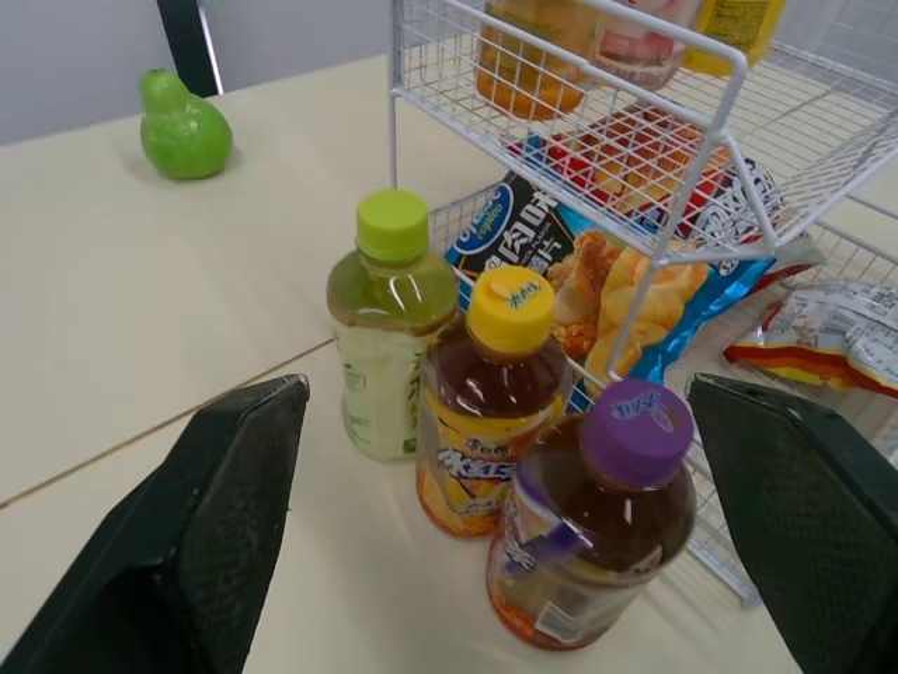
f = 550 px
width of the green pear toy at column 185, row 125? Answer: 7.2 centimeters
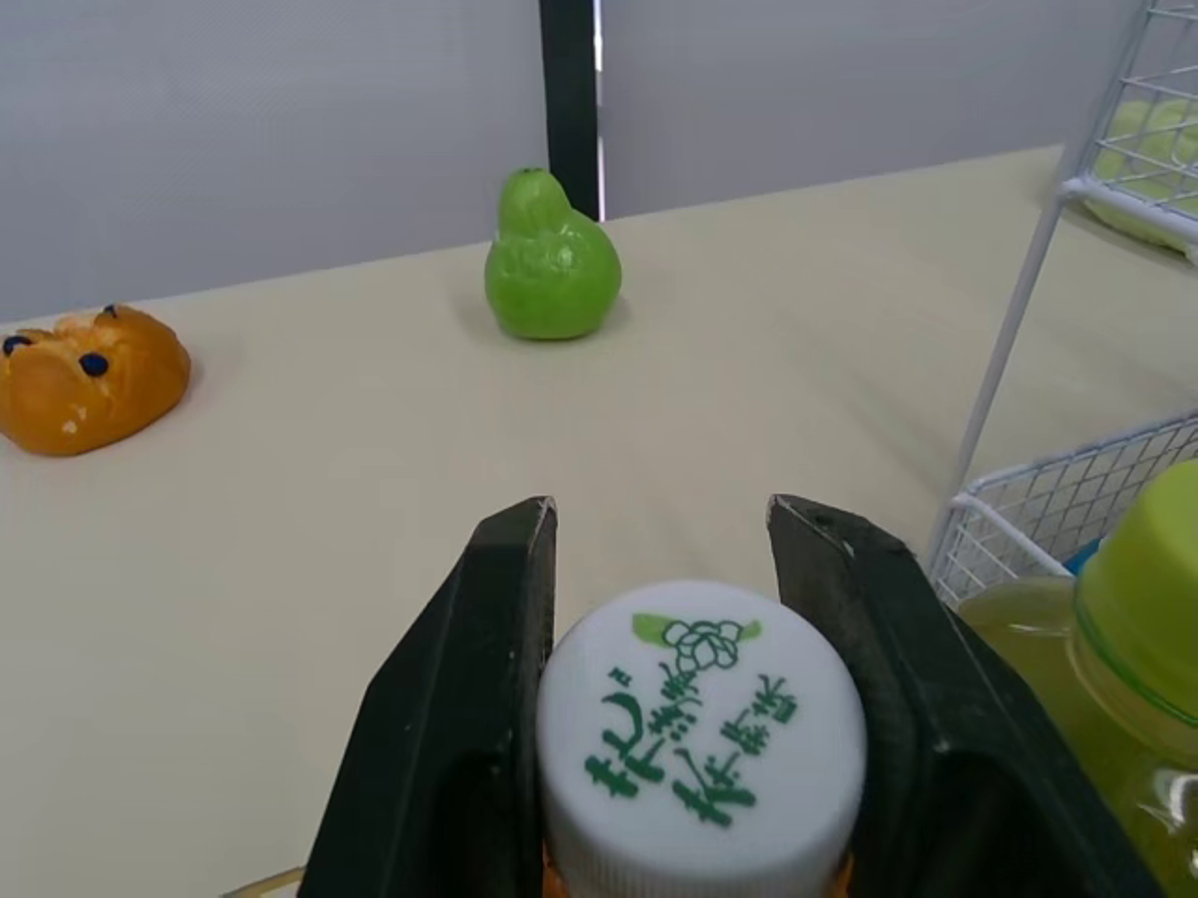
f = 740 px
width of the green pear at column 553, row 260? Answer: 6.9 centimeters
